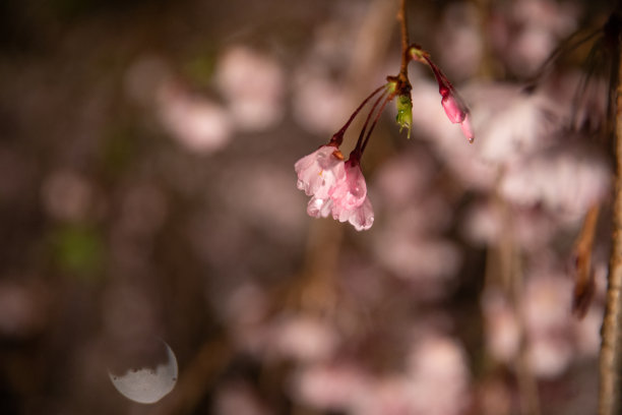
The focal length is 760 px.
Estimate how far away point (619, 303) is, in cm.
19.8
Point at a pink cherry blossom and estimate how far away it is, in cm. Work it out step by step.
Location: (450, 99)
Opposite edges: (424, 54), (473, 139)
Size in the image = √((473 − 424)² + (139 − 54)²) = 98 px
Physical size ≈ 2.4 cm
Distance from the camera = focal length × physical size / size in the image = 760 × 2.4 / 98 = 18.6 cm
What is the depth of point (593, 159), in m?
0.224
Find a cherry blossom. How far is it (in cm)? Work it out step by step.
Location: (334, 187)
Opposite edges: (307, 156), (370, 227)
Size in the image = √((370 − 307)² + (227 − 156)²) = 95 px
Physical size ≈ 2.4 cm
Distance from the camera = focal length × physical size / size in the image = 760 × 2.4 / 95 = 19.2 cm
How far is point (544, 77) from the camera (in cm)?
24.5
